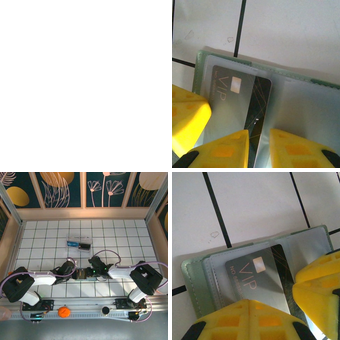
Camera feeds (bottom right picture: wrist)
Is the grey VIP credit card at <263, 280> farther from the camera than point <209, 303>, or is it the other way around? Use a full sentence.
Of the grey VIP credit card at <263, 280> and point <209, 303>, the more distant from the viewpoint is the grey VIP credit card at <263, 280>.
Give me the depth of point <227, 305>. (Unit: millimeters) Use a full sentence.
The z-distance from the camera to point <227, 305> is 90 mm.
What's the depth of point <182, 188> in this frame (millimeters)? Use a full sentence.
Relative to the camera, point <182, 188> sits at a depth of 96 mm.
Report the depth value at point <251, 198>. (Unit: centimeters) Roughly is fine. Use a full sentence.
Point <251, 198> is at a depth of 13 cm.
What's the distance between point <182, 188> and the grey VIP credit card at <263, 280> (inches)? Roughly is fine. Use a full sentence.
The distance separating point <182, 188> and the grey VIP credit card at <263, 280> is roughly 4 in.
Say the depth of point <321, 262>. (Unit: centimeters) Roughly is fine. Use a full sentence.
In this image, the depth of point <321, 262> is roughly 12 cm.
